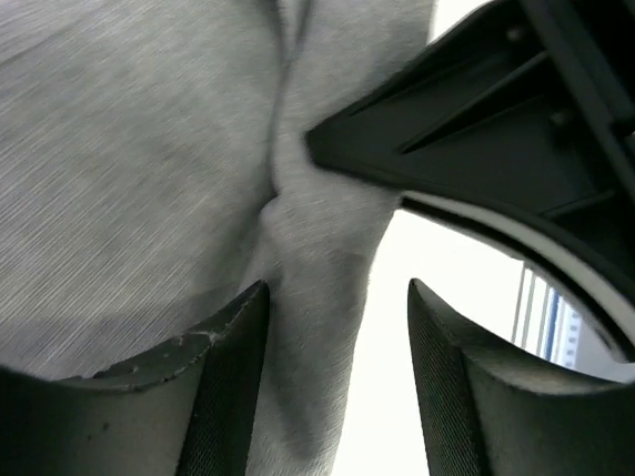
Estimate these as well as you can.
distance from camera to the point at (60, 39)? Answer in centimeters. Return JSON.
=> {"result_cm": 11.2}
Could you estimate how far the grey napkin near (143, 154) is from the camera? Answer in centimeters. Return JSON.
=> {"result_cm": 12.9}
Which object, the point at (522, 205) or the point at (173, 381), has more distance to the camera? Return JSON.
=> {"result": "point at (522, 205)"}
